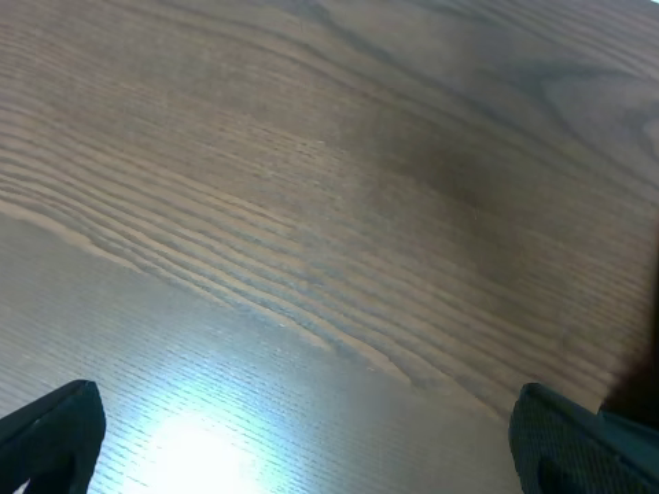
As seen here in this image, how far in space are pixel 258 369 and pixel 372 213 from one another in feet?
0.477

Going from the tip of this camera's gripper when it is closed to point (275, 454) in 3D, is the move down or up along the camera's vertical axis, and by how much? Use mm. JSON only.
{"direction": "down", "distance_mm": 118}

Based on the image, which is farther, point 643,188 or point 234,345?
point 643,188

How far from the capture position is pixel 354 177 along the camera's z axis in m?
0.347

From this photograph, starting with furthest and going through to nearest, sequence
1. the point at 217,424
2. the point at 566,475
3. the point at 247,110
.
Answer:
the point at 247,110 > the point at 217,424 > the point at 566,475

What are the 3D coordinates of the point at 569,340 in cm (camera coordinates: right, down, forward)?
(17.7, 7.0, 34.0)

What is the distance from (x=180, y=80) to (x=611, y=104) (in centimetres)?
34.2

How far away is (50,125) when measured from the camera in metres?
0.342

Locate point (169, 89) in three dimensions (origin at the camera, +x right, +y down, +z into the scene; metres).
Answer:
(-0.128, -0.126, 0.349)

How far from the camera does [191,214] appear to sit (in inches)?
13.32

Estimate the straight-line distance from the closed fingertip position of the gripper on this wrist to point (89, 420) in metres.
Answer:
0.043

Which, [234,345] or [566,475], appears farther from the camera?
[234,345]

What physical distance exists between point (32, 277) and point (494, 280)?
353 millimetres

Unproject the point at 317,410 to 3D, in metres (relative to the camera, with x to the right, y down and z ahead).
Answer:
(-0.009, 0.120, 0.326)

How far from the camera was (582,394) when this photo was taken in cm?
33.6

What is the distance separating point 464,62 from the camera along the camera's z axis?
1.184ft

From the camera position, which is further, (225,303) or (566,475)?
(225,303)

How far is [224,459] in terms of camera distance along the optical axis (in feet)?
1.049

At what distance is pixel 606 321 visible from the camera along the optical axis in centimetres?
34.2

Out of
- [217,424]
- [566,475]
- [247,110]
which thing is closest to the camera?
[566,475]

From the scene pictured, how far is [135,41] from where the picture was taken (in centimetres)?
35.2

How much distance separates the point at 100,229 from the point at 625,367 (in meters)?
0.408

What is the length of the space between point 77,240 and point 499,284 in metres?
0.324

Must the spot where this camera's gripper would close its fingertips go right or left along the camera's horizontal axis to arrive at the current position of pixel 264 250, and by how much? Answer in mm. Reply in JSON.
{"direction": "left", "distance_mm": 43}

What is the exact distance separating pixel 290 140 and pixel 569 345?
0.853 feet

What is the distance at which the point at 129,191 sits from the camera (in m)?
0.338

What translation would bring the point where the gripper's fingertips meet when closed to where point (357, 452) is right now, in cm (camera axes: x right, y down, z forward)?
(2.7, 11.5, 23.0)
